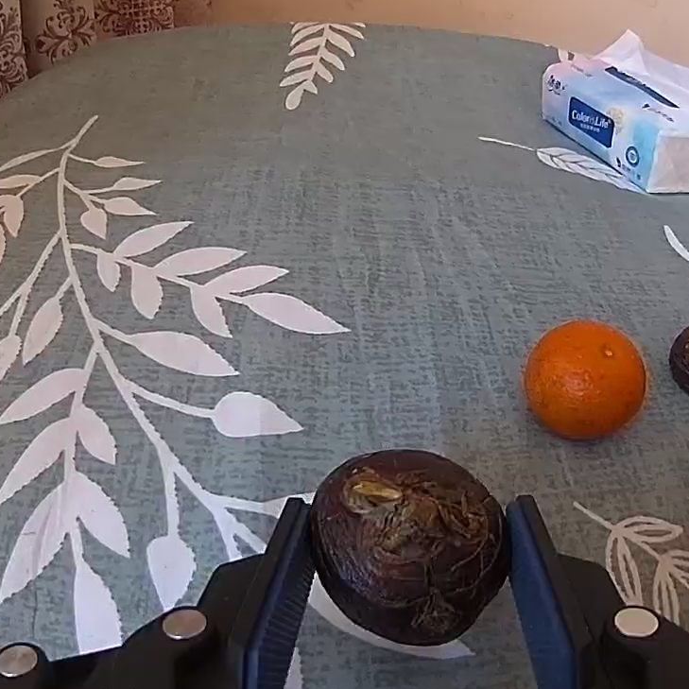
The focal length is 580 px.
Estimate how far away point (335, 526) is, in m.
0.111
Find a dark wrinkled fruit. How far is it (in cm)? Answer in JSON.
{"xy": [413, 552], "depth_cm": 10.5}
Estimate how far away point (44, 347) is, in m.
0.189
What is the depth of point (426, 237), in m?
0.263
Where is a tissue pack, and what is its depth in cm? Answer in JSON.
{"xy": [660, 143], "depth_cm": 30.8}
